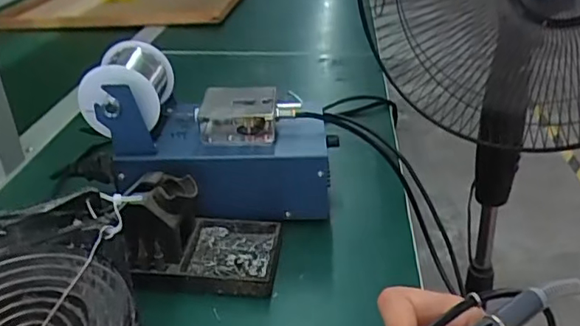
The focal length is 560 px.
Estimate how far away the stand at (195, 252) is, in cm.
43.5
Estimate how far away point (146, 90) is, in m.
0.454
